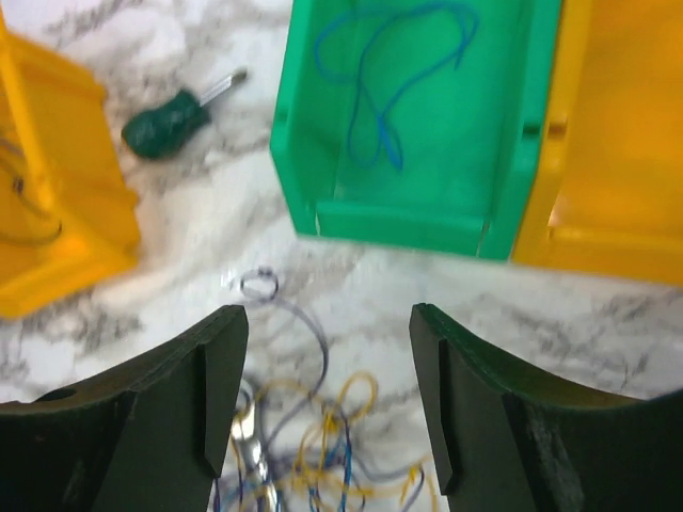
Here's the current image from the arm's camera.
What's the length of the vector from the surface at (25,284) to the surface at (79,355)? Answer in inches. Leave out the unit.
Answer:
2.9
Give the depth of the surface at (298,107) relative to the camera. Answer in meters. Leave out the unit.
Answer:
0.203
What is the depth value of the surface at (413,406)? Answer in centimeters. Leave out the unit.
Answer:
26.2
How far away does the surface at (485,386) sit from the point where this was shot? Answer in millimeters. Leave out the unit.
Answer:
76
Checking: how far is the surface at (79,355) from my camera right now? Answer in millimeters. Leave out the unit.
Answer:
330
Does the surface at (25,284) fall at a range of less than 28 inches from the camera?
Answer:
yes
